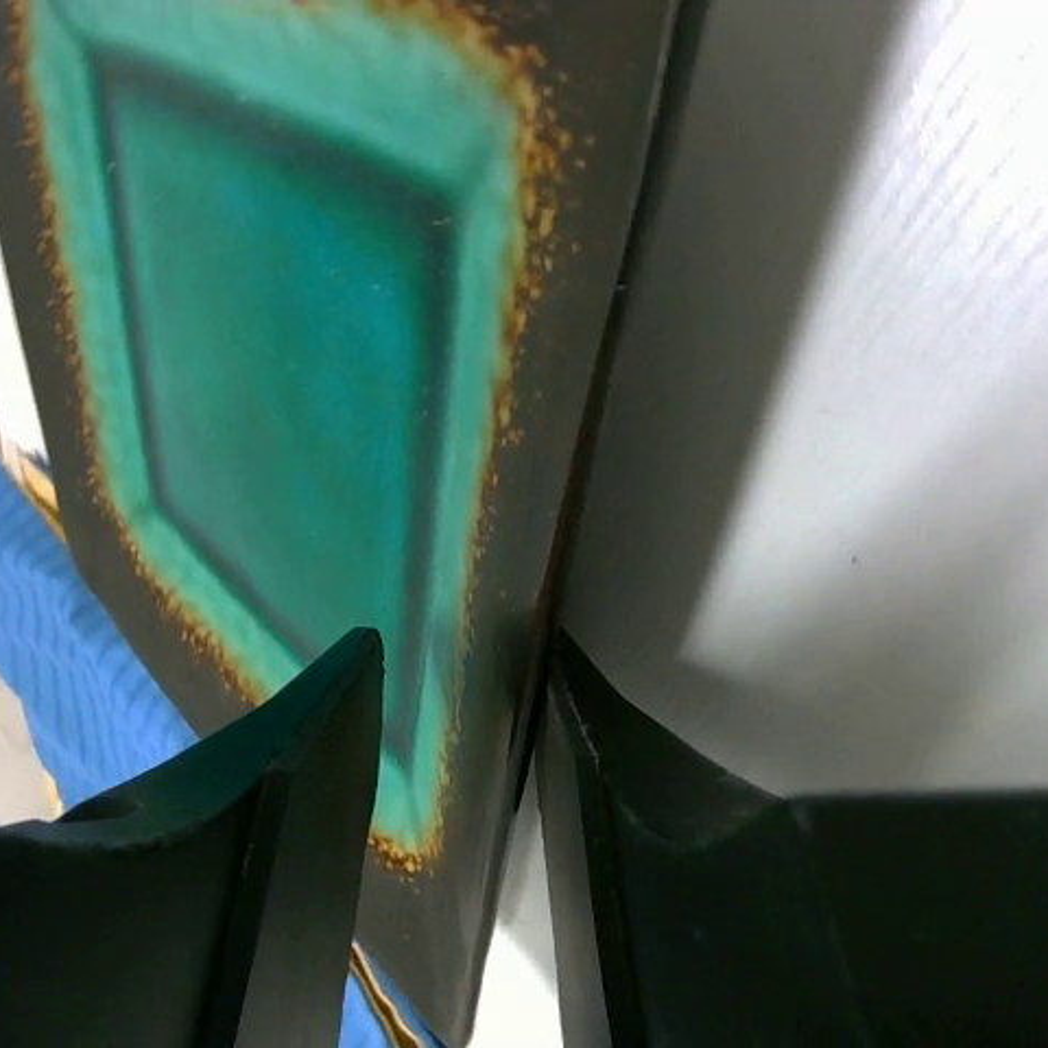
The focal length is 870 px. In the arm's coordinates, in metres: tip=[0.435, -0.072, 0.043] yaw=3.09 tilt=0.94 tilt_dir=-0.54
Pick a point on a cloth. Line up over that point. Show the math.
Cloth: at (101, 719)
Going straight down, the gripper lands at: (456, 641)
Error right in the image ≈ -0.302 m
Error up in the image ≈ -0.206 m
Image right, in the arm's axes = (cos(yaw), sin(yaw)) = (cos(3.09), sin(3.09)) = (-0.999, 0.052)
Image up, in the arm's axes = (-sin(yaw), cos(yaw)) = (-0.052, -0.999)
Move = error right × image right + error up × image up = -0.302 × (-0.999, 0.052) + (-0.206) × (-0.052, -0.999) = (0.312, 0.190) m
Target = tip + move = (0.435, -0.072) + (0.312, 0.190) = (0.747, 0.118) m
Distance to move = √(0.312² + 0.190²) = 0.365 m
Lined up to begin with (within 0.02 m)? 0.365 ≥ 0.02, so no
